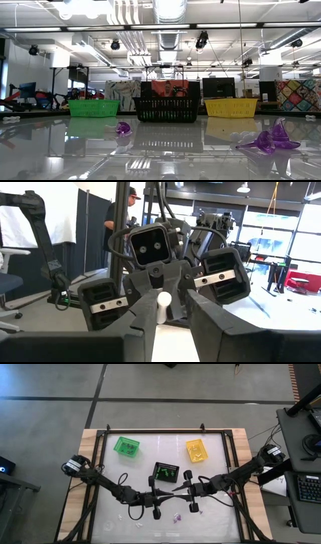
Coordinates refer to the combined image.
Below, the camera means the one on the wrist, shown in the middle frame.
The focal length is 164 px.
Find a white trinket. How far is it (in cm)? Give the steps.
Pixel: (164, 301)
Edges: (163, 322), (164, 291)
Span in pixels = sqrt((164 - 163)^2 + (322 - 291)^2) = 31 px
Physical span: about 2.1 cm
Distance from the camera = focal length * physical span / span in pixels = 164 * 2.1 / 31 = 11.1 cm
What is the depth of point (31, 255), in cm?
223.4
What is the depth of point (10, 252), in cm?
175.1
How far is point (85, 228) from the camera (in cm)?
312.9
